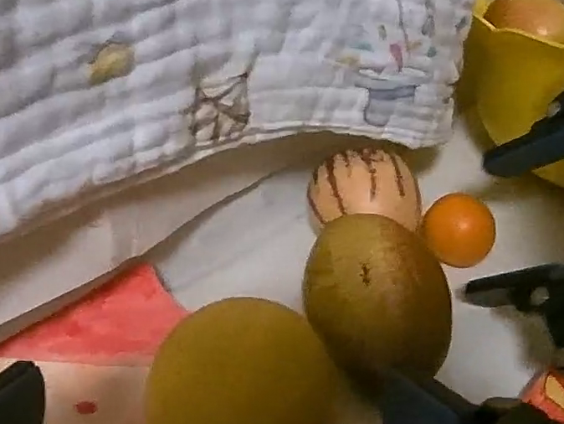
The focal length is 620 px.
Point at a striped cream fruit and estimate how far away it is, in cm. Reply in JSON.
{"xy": [363, 184], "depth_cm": 26.3}
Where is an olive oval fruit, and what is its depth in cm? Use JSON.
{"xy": [377, 293], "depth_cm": 19.9}
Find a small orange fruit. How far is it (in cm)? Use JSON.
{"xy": [459, 230], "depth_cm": 26.6}
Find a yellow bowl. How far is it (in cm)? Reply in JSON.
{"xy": [518, 75], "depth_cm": 28.5}
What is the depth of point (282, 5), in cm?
22.2
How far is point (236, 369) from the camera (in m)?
0.173
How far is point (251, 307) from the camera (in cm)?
19.1
